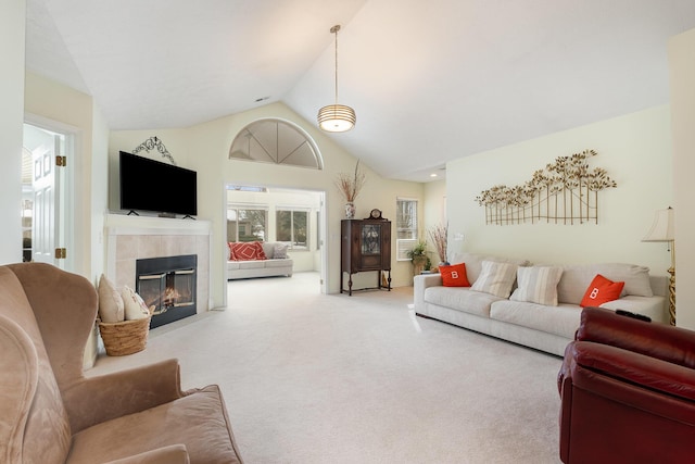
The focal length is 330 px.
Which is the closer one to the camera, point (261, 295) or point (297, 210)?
point (261, 295)

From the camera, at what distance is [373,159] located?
6.16 meters

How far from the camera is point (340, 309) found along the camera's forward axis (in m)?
4.98

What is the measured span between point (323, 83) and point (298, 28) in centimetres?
136

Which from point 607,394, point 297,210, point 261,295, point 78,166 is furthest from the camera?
point 297,210

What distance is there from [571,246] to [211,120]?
5.12 metres

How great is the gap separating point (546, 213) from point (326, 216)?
137 inches

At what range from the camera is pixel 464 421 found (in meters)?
2.04

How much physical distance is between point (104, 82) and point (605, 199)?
16.5ft

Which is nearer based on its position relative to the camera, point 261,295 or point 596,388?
point 596,388

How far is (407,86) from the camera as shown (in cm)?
412

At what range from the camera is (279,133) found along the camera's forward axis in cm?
573

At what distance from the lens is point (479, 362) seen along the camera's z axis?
9.70 ft

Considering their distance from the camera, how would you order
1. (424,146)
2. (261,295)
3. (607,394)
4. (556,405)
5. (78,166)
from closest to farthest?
(607,394), (556,405), (78,166), (424,146), (261,295)

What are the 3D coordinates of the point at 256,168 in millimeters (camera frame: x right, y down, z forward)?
(-1490, -1035, 5461)

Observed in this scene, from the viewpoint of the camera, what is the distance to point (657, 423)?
1296 millimetres

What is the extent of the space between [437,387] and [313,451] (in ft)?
3.64

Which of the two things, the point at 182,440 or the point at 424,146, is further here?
the point at 424,146

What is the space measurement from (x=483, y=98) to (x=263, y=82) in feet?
8.89

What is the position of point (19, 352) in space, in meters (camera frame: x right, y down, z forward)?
(-0.80, 0.29, 0.81)

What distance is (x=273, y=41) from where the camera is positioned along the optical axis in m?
3.27

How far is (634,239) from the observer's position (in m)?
3.43

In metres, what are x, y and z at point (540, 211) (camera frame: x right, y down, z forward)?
(2.47, -0.26, 4.26)
